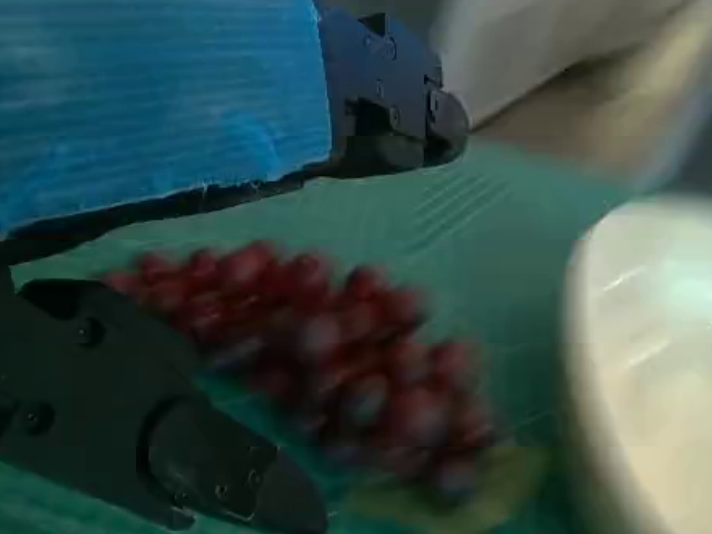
* **range the grapes @ (327, 358) to point (672, 206) (m):** 0.197
* **d_depth(point (659, 258), the grapes @ (327, 358)) (m):** 0.100
* **farther from lens, point (363, 508) or point (691, 266):** point (691, 266)
* **depth to point (672, 206) (m):** 0.310
* **depth of point (502, 211) (m):** 0.402
* **camera-to-point (471, 89) distance (m):** 1.765
